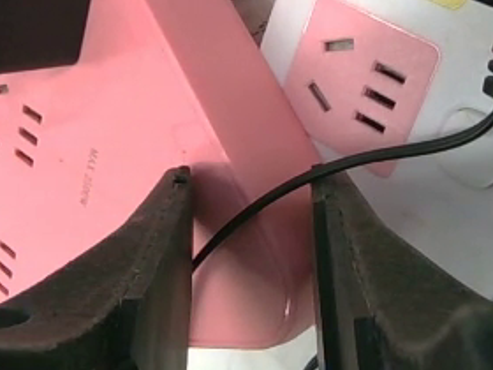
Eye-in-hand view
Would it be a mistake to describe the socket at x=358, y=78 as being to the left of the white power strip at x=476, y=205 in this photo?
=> no
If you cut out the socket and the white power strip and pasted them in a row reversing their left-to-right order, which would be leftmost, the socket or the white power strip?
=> the white power strip
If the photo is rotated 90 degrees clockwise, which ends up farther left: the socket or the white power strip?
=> the white power strip
